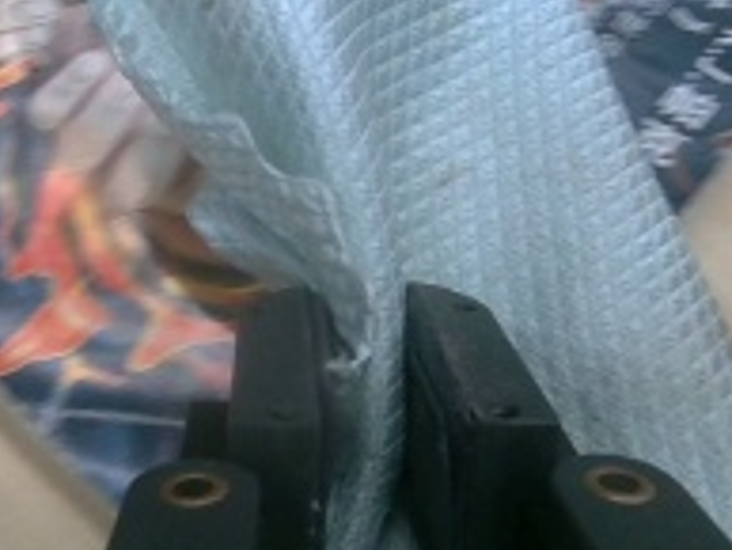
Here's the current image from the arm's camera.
camera range to the pale blue waffle-textured cloth located at [426, 130]: 10 centimeters
pixel [221, 58] distance from lens: 9 centimeters
pixel [498, 460] depth value: 7 centimeters
